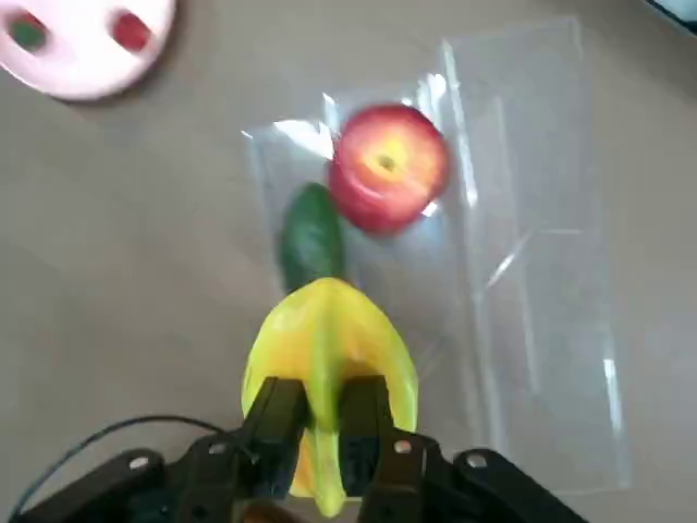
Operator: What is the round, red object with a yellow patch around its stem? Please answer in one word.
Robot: Apple
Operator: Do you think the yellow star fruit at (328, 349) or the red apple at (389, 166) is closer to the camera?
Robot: The yellow star fruit is closer.
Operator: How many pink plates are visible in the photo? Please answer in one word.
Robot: One
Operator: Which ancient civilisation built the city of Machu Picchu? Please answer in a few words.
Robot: The Inca civilisation
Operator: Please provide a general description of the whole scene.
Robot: A black gripper holds a yellow, ridged fruit above a plain greyish-brown surface. Nearby, a round red fruit and a dark green oval item rest on clear plastic. Part of a pink dish with small red and green items on it appears in the upper left corner.
